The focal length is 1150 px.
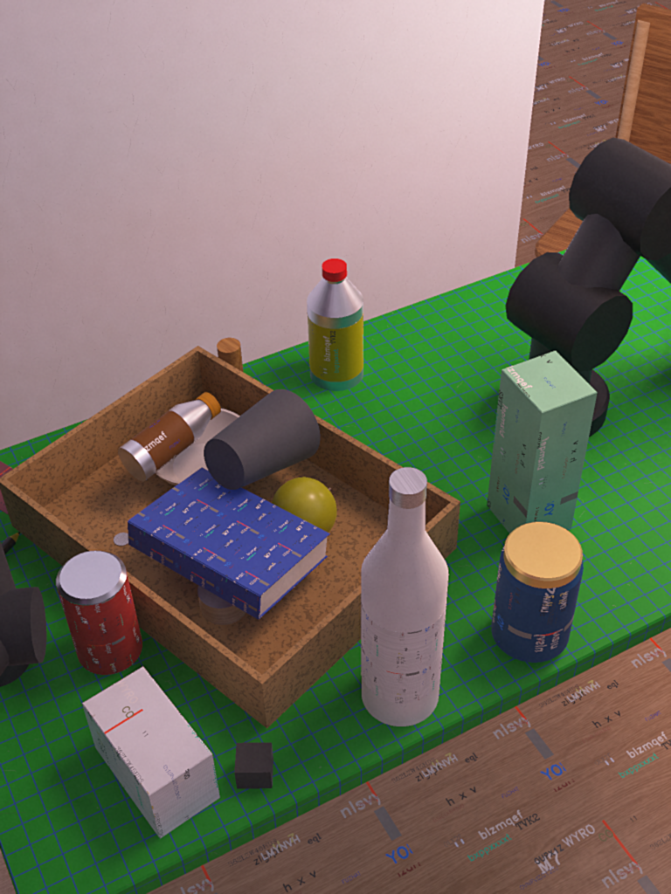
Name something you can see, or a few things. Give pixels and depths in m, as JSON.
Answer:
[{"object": "can", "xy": [100, 612], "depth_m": 1.076}, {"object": "block", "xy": [253, 765], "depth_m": 1.043}]

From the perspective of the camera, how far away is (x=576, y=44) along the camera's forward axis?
4.193 meters

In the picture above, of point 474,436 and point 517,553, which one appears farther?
point 474,436

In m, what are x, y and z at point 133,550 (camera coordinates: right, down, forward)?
(-0.223, 0.114, 1.263)

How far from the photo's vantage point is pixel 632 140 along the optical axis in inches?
104.00

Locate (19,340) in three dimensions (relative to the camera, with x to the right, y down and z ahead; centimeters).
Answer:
(-45.3, -15.2, 164.5)

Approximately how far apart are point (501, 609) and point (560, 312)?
0.350m

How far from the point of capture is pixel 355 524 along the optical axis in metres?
1.285

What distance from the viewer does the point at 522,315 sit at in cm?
130.4

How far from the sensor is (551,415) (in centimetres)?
112.5

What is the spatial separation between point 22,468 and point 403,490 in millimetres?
525

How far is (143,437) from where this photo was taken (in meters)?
1.272

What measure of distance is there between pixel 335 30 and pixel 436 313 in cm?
41.6

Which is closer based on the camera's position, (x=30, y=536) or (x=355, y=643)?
(x=355, y=643)

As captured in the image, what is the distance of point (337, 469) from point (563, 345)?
0.290 meters

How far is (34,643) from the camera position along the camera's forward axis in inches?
30.12

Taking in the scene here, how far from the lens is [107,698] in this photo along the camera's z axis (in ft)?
3.413

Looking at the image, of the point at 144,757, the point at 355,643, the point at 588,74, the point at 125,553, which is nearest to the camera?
the point at 144,757
